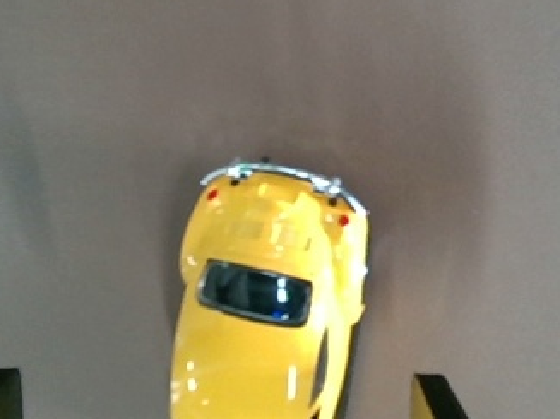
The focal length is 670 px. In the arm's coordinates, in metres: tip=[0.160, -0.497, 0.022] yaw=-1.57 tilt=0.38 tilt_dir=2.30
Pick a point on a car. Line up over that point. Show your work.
Car: at (262, 348)
Going straight down, the gripper lands at: (222, 389)
Error right in the image ≈ 0.011 m
Error up in the image ≈ 0.018 m
Image right, in the arm's axes = (cos(yaw), sin(yaw)) = (cos(-1.57), sin(-1.57)) = (0.001, -1.000)
Image up, in the arm's axes = (-sin(yaw), cos(yaw)) = (1.000, 0.001)
Move = error right * image right + error up * image up = 0.011 * (0.001, -1.000) + 0.018 * (1.000, 0.001) = (0.018, -0.011) m
Goal = tip + move = (0.160, -0.497) + (0.018, -0.011) = (0.178, -0.508) m
Length of the move = sqrt(0.018^2 + (-0.011)^2) = 0.021 m
Lined up before the move (within 0.02 m)? 0.021 >= 0.02, so no
